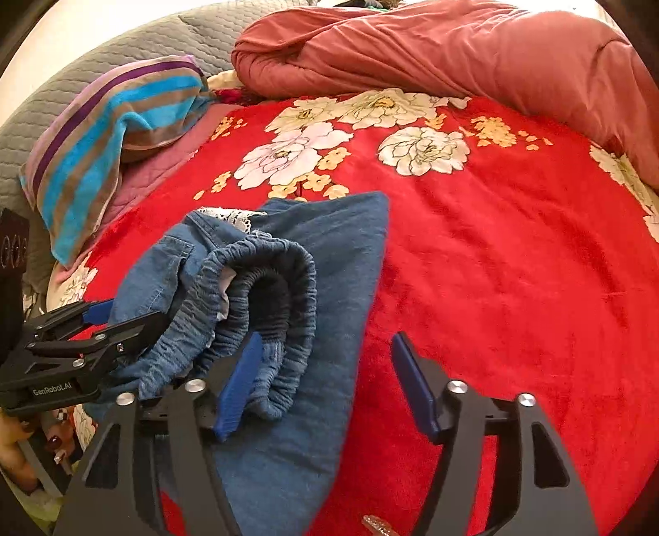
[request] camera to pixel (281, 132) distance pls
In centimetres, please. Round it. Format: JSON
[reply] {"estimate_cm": 38}
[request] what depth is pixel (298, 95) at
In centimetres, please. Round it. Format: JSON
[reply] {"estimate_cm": 51}
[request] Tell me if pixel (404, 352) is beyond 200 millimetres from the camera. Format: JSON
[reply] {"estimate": false}
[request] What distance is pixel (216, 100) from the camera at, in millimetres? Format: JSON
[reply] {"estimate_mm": 568}
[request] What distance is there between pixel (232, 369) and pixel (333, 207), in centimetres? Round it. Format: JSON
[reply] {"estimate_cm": 13}
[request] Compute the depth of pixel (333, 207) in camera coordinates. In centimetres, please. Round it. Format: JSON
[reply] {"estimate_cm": 18}
